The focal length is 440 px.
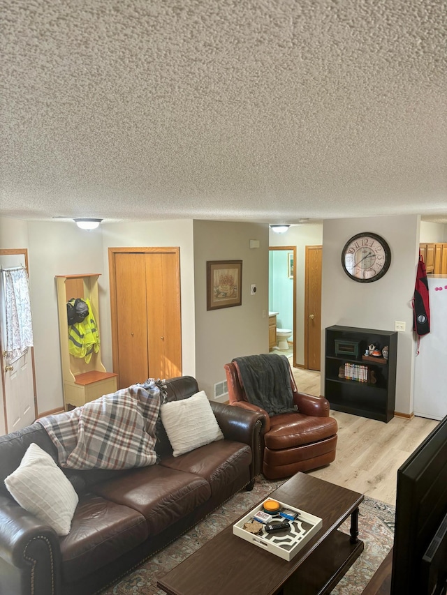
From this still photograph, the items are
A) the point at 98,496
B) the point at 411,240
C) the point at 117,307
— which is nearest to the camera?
the point at 98,496

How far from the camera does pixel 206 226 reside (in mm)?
5234

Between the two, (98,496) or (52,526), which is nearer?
(52,526)

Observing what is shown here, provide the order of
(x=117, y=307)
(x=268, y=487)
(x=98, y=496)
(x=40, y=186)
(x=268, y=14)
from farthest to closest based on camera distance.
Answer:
(x=117, y=307)
(x=268, y=487)
(x=98, y=496)
(x=40, y=186)
(x=268, y=14)

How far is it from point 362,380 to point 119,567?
11.7 ft

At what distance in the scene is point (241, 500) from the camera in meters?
3.50

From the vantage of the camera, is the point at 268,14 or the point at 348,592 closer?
the point at 268,14

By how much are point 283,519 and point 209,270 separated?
318cm

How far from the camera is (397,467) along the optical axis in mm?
3980

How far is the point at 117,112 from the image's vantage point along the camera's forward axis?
115 cm

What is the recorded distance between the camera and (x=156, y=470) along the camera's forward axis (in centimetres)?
317

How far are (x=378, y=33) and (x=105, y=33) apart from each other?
0.44 m

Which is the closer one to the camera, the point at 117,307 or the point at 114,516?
the point at 114,516

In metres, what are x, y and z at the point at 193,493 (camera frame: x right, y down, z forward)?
(-0.20, 1.32, 2.94)

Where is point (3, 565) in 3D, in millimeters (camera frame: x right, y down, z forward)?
(-1127, 1372, 2234)

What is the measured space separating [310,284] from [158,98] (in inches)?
247

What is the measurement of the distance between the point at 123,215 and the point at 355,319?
3035 millimetres

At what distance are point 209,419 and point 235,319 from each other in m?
2.22

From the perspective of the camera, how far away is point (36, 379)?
5.39 m

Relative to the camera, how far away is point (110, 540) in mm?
2426

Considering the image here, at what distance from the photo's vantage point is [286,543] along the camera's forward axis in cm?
240

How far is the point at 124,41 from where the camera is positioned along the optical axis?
73 cm

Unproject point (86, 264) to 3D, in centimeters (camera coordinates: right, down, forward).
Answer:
(-186, -45, 593)
